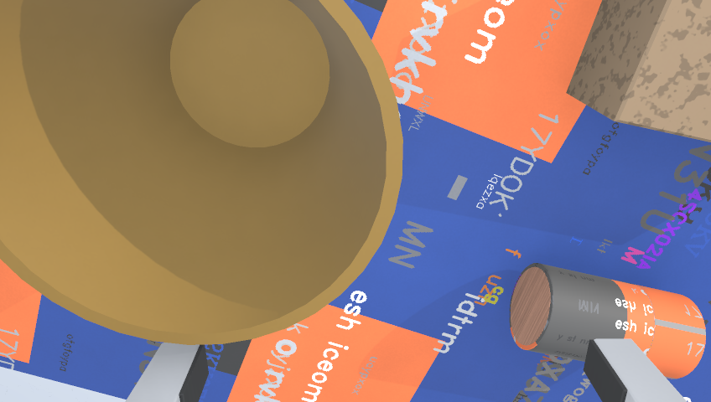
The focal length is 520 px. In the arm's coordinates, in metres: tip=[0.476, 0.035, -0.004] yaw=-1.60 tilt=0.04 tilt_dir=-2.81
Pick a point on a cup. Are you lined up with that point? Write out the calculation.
Cup: pixel (193, 160)
Going straight down, the gripper lands at: (377, 209)
Error right in the image ≈ -0.059 m
Error up in the image ≈ 0.030 m
Image right, in the arm's axes = (cos(yaw), sin(yaw)) = (cos(-1.60), sin(-1.60)) = (-0.029, -1.000)
Image up, in the arm's axes = (-sin(yaw), cos(yaw)) = (1.000, -0.029)
Move = error right · image right + error up · image up = -0.059 · (-0.029, -1.000) + 0.030 · (1.000, -0.029) = (0.032, 0.058) m
New position = tip + move = (0.476, 0.035) + (0.032, 0.058) = (0.508, 0.093) m
Length of the move = √(0.032² + 0.058²) = 0.066 m
Lined up (within 0.02 m)? 0.066 ≥ 0.02, so no
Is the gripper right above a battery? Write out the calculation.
Battery: pixel (604, 311)
Going straight down, the gripper lands at: (377, 209)
Error right in the image ≈ 0.079 m
Error up in the image ≈ -0.027 m
Image right, in the arm's axes = (cos(yaw), sin(yaw)) = (cos(-1.60), sin(-1.60)) = (-0.029, -1.000)
Image up, in the arm's axes = (-sin(yaw), cos(yaw)) = (1.000, -0.029)
Move = error right · image right + error up · image up = 0.079 · (-0.029, -1.000) + (-0.027) · (1.000, -0.029) = (-0.029, -0.078) m
New position = tip + move = (0.476, 0.035) + (-0.029, -0.078) = (0.447, -0.043) m
Length of the move = √((-0.029)² + (-0.078)²) = 0.083 m
Lined up (within 0.02 m)? 0.083 ≥ 0.02, so no
